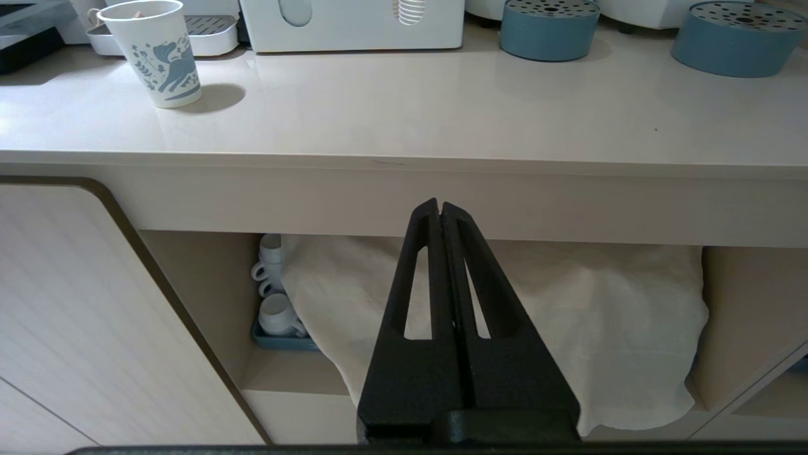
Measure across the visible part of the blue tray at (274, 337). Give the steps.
True span ≈ 10.6 cm
Endpoints: (252, 329), (305, 350)
Apparent span = √((305 - 252)² + (350 - 329)²) = 57 px
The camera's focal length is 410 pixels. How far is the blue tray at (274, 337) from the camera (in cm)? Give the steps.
Distance = focal length × true span / apparent span = 410 × 10.6 / 57 = 76.2 cm
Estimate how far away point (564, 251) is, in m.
0.650
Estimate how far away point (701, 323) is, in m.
0.667
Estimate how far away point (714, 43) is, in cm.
47.1
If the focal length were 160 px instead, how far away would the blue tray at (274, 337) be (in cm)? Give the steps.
Distance = focal length × true span / apparent span = 160 × 10.6 / 57 = 29.8 cm
